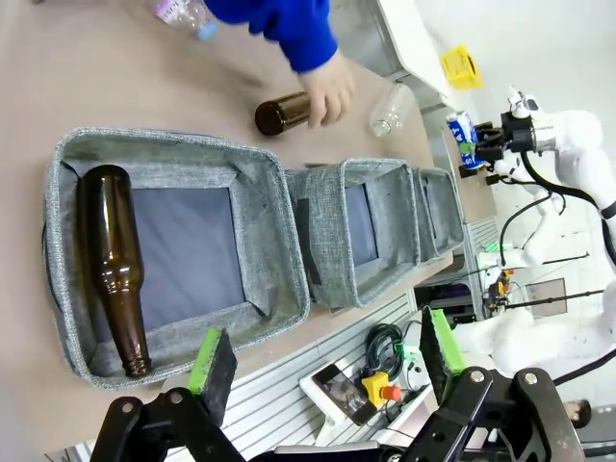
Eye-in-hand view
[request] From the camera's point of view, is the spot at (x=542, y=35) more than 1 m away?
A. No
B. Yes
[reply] B.
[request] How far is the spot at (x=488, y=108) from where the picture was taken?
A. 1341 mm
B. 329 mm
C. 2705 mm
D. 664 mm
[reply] C.
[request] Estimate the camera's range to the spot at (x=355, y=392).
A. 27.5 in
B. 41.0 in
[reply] A.
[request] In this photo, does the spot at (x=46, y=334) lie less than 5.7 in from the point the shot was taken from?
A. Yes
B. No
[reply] B.
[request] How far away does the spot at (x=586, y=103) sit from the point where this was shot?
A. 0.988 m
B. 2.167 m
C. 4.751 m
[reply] B.
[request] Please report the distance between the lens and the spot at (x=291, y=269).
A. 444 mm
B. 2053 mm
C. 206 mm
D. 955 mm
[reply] A.
